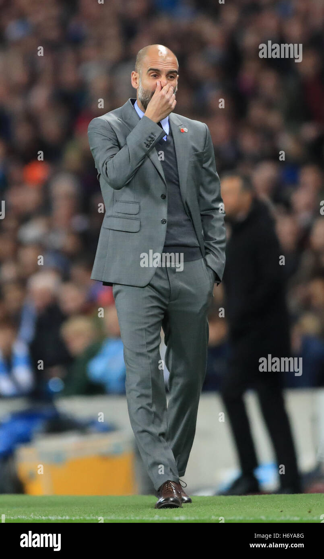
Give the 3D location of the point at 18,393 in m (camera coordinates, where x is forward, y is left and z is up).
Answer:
(13.08, 1.03, -0.81)

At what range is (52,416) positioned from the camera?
12086 millimetres

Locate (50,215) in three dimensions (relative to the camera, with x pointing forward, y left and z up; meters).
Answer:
(16.08, 0.98, 0.57)

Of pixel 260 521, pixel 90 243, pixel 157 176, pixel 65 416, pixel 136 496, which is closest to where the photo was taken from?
pixel 260 521

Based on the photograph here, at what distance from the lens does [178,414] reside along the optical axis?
301 inches

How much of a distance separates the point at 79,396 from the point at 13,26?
7168 millimetres

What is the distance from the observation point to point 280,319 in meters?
10.7

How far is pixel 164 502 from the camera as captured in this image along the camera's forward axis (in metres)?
6.96

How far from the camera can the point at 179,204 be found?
296 inches

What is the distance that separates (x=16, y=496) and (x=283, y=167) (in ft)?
19.2

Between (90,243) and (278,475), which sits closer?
(278,475)

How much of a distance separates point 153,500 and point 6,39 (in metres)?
11.2

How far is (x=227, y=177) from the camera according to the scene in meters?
11.0

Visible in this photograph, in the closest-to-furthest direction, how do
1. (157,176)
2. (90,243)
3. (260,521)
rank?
(260,521)
(157,176)
(90,243)

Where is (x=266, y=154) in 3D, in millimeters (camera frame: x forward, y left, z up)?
(15234, -870, 1046)

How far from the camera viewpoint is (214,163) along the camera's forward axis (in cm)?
795

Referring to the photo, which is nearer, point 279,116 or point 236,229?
point 236,229

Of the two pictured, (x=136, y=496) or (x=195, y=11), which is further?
(x=195, y=11)

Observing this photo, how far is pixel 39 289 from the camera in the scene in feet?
47.2

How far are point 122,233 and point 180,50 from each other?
10.0 meters

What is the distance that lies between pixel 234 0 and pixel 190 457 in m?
6.63

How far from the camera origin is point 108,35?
701 inches

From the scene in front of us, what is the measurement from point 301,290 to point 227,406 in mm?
3034
